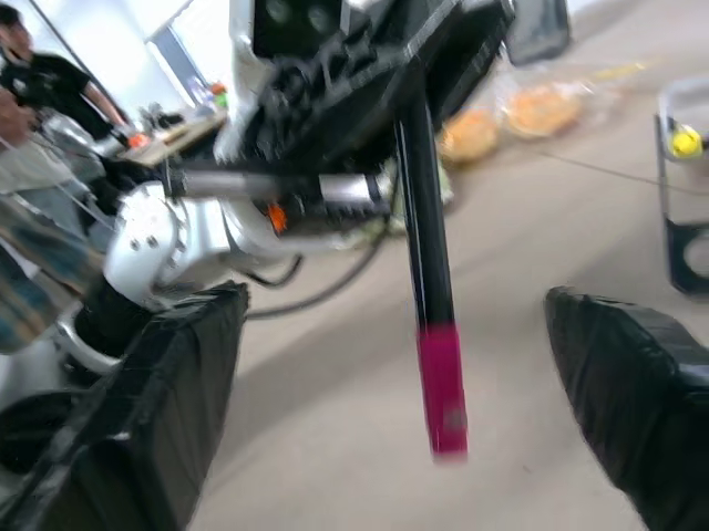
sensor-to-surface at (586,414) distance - 3.2 inches
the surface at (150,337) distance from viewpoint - 2.8 inches
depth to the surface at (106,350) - 10.0 inches
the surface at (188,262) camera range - 9.0 inches
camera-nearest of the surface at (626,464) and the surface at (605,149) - the surface at (626,464)
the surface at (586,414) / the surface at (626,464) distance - 0.5 inches
